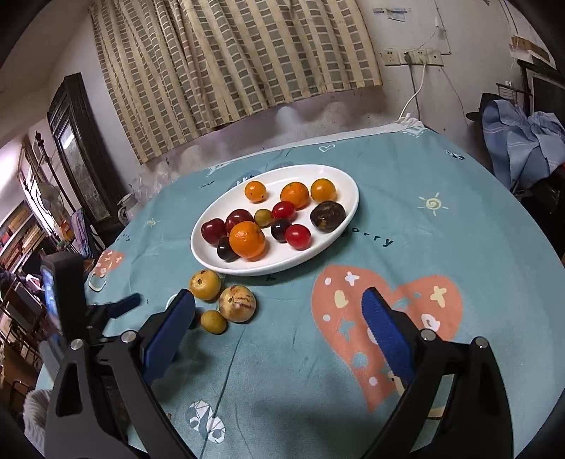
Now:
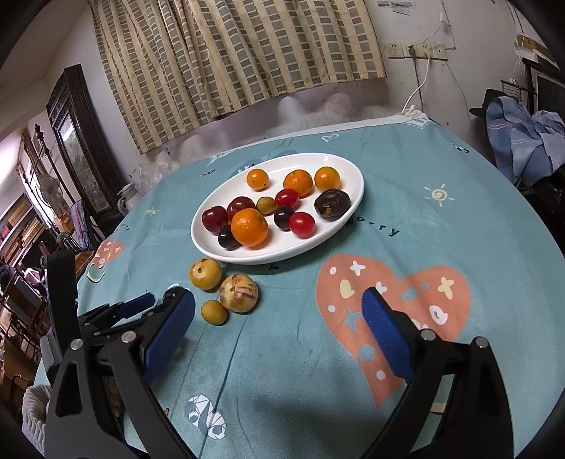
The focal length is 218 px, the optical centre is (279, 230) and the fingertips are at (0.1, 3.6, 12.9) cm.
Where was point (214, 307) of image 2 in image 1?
[213, 317]
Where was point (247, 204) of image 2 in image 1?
[244, 217]
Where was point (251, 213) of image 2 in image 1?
[249, 225]
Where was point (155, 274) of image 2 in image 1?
[156, 284]
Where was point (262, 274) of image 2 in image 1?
[260, 285]
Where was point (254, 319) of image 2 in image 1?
[251, 328]
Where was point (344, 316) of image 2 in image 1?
[338, 325]
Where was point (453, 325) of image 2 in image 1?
[446, 332]
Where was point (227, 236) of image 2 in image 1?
[225, 248]
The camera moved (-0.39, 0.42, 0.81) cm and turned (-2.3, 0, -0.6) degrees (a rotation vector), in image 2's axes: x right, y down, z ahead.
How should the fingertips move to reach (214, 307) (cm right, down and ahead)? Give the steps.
In image 1: (213, 317)
Lens distortion: small
Without the rotation = (213, 317) rotated by (2.3, 0, 0.6) degrees = (213, 306)
Parallax in x = 213 - 214 = -1 px, too small to triangulate
Depth: about 20.1 cm
Right of the camera: about -6.6 cm
Down from the camera: about 7.7 cm
From the fingertips = (right, down, depth) - fingertips = (-6.6, 7.7, 20.1) - (0.1, 3.6, 12.9) = (-6.7, 4.1, 7.2) cm
Would closing now pinch that exact spot? no
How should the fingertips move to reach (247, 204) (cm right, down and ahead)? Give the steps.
In image 1: (244, 217)
Lens distortion: small
Without the rotation = (244, 217) rotated by (2.3, 0, 0.6) degrees = (244, 208)
Parallax in y = 208 - 204 = 4 px, too small to triangulate
Depth: about 29.2 cm
Right of the camera = (x - centre x) * depth / focal length = (247 - 279) * 29.2 / 218 = -4.3 cm
Down from the camera = (y - centre y) * depth / focal length = (204 - 230) * 29.2 / 218 = -3.5 cm
From the fingertips = (right, down, depth) - fingertips = (-4.3, -3.5, 29.2) - (0.1, 3.6, 12.9) = (-4.4, -7.1, 16.3) cm
Would closing now pinch that exact spot? no
